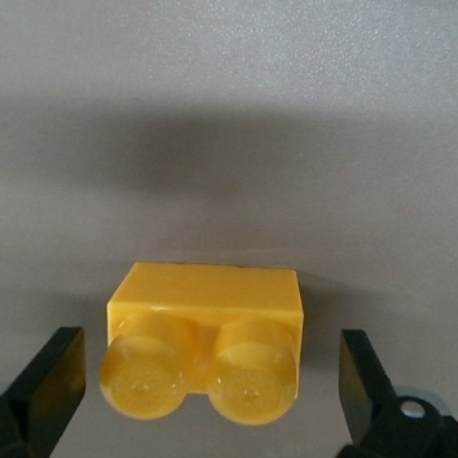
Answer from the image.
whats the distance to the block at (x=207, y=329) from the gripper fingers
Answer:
I'd put it at 1.1 cm.
